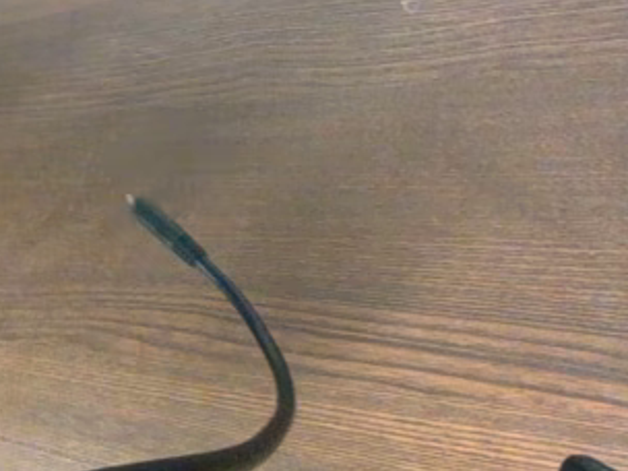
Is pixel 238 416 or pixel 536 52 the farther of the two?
pixel 536 52

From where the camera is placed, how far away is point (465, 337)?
321 mm

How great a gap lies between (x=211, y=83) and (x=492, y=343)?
246 millimetres

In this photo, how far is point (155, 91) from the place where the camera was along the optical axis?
45.9cm

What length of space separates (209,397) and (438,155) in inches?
6.94

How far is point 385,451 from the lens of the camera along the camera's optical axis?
31.3 centimetres

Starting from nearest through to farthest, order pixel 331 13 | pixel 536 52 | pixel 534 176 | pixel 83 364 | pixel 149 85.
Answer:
pixel 534 176
pixel 536 52
pixel 83 364
pixel 331 13
pixel 149 85

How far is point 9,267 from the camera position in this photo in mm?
446

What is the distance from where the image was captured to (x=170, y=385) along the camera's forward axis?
36.5 cm

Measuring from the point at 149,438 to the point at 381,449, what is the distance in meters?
0.128

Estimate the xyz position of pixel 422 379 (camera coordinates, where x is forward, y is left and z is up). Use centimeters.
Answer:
(32.0, -5.0, -6.7)

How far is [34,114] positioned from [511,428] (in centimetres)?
40.3

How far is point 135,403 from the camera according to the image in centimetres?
36.8

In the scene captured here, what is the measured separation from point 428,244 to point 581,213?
0.070m

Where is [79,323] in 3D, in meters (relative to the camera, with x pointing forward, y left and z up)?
(0.405, 0.147, -0.055)

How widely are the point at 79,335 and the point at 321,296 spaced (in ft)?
0.518

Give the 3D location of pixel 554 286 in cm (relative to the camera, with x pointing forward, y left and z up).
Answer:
(31.7, -10.7, -2.3)

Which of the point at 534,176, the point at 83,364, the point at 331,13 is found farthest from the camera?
the point at 331,13

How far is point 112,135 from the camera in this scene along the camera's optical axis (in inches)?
18.04

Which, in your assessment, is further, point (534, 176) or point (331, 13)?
point (331, 13)

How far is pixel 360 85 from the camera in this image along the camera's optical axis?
0.399 metres

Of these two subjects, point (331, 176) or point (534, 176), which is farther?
point (331, 176)

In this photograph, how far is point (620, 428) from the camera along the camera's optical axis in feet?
0.939
